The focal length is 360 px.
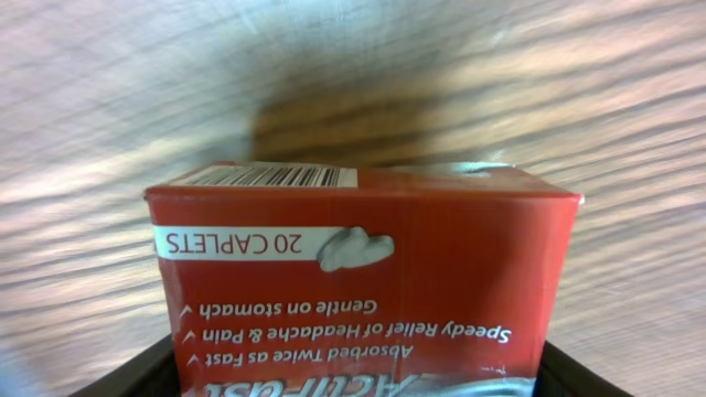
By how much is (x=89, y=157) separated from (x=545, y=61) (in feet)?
0.453

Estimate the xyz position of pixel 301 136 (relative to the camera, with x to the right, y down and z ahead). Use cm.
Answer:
(-1.4, -1.8, 10.8)

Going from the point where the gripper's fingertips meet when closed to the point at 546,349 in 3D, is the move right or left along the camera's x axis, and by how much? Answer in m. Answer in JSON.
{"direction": "right", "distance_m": 0.038}

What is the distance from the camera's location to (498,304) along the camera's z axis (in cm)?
6.4

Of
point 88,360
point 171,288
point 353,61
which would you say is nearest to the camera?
point 171,288

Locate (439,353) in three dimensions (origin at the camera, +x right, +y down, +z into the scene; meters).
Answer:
(0.017, 0.029, 0.066)

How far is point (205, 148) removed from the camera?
0.350 feet

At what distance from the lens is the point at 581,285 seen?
13.3 cm

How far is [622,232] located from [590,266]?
16 millimetres

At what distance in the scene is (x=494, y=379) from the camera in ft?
0.225

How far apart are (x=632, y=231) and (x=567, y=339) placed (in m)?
0.049

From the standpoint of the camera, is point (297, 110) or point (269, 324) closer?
point (269, 324)

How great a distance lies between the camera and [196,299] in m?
0.061

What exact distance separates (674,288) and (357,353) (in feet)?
0.470

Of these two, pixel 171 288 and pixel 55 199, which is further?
pixel 55 199

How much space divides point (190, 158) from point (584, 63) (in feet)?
0.398

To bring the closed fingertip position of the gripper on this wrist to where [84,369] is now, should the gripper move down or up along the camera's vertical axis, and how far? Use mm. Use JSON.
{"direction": "down", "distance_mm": 29}

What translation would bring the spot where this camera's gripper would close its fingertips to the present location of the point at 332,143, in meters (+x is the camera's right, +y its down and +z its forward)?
(-0.005, -0.051, 0.014)

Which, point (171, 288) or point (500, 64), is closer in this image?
point (171, 288)

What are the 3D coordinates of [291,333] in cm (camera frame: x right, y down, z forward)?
(-1.0, 2.4, 6.3)

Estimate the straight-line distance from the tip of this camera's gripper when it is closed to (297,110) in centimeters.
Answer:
6.3

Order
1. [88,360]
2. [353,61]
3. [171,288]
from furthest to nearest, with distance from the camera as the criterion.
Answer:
1. [88,360]
2. [353,61]
3. [171,288]

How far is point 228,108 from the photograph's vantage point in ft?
0.339

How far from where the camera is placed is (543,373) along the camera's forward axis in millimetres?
63

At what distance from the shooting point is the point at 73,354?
0.128 metres

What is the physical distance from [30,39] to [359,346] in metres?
0.114

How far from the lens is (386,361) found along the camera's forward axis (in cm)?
6.6
